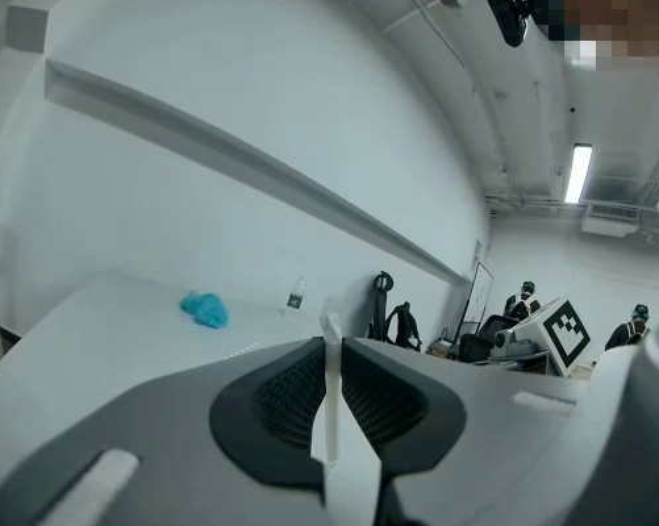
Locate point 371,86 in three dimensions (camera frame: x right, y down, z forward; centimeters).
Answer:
(31.0, -128.3, 111.0)

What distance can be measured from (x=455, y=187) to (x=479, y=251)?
5.620 ft

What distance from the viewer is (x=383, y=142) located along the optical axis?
1.28 m

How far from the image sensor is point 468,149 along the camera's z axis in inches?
83.04

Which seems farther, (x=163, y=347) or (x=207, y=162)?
(x=207, y=162)

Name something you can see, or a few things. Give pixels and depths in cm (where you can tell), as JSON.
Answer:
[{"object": "crumpled blue cloth", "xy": [205, 309], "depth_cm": 59.8}, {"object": "flat white strip", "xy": [330, 400]}]

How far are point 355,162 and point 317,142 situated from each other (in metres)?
0.30

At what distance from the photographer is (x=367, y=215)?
134.2 cm

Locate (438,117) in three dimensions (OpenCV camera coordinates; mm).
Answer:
(1204, -1571, 1676)

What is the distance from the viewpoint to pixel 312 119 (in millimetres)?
938

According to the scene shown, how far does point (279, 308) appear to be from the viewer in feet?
3.48

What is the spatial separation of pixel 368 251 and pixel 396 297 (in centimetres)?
68.4

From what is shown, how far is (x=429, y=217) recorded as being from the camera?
181.3 centimetres

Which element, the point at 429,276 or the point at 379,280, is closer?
the point at 379,280

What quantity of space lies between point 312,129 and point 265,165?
0.33 m

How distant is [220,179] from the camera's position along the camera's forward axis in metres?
0.87

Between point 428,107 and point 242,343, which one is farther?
point 428,107

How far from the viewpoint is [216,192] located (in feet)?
2.87
